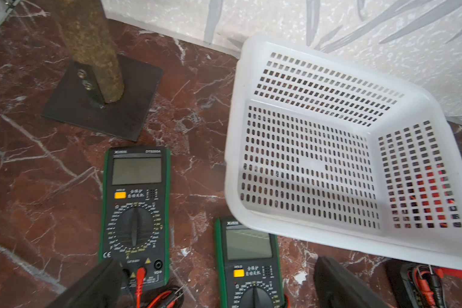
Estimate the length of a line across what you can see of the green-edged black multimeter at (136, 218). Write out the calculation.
Physical size ≈ 7.8 cm
Edges: (102, 218), (168, 218)
Size in pixels = 168 − 102 = 66 px
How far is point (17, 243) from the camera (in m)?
0.241
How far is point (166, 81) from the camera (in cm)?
36.8
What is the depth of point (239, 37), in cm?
42.9
